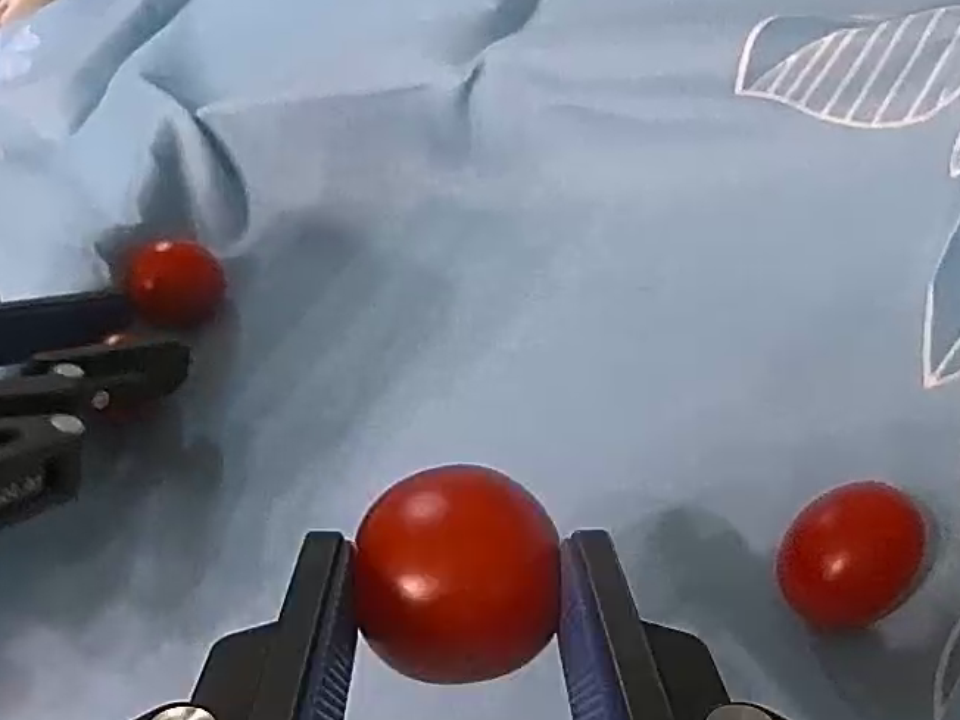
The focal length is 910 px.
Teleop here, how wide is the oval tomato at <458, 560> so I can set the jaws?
26mm
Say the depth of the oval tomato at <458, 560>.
110mm
